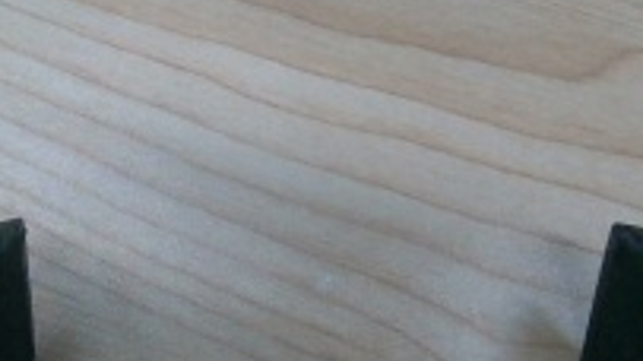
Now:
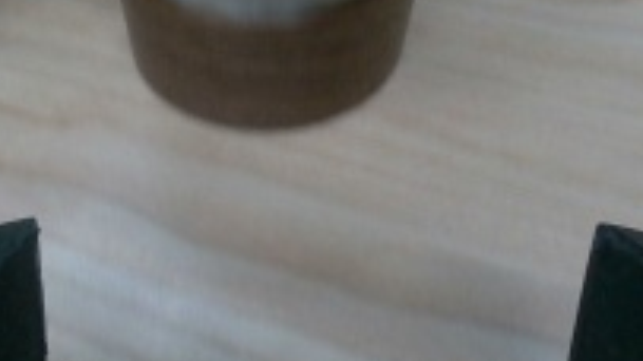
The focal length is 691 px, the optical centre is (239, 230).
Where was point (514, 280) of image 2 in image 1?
[467, 12]
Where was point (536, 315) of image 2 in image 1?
[487, 41]
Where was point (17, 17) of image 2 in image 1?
out of view
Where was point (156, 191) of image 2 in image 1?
out of view
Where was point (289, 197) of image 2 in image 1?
out of view
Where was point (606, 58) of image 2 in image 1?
out of view
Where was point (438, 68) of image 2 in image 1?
out of view
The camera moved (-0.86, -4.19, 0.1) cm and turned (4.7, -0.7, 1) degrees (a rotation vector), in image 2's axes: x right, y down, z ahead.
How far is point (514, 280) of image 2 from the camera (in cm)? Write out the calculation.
Match in image 1: (467, 12)
Lens distortion: small
Corrected for the turn = (467, 12) rotated by (-4.7, 0.7, -1) degrees = (468, 68)
Parallax in y = 68 - 280 = -212 px
Pixels from centre = 68 - 230 = -162 px
Depth = (focal length * move down - pixels from centre * move ahead) / parallax = (691 * (-4.19) - (-162) * 0.1) / (-212) = (-2895.29 - (-16.2)) / (-212) = -2879.09 / (-212) = 13.6 cm
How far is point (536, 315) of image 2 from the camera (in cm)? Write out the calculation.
Match in image 1: (487, 41)
Lens distortion: small
Corrected for the turn = (487, 41) rotated by (-4.7, 0.7, -1) degrees = (489, 96)
Parallax in y = 96 - 315 = -219 px
Pixels from centre = 96 - 230 = -134 px
Depth = (focal length * move down - pixels from centre * move ahead) / parallax = (691 * (-4.19) - (-134) * 0.1) / (-219) = (-2895.29 - (-13.4)) / (-219) = -2881.89 / (-219) = 13.2 cm
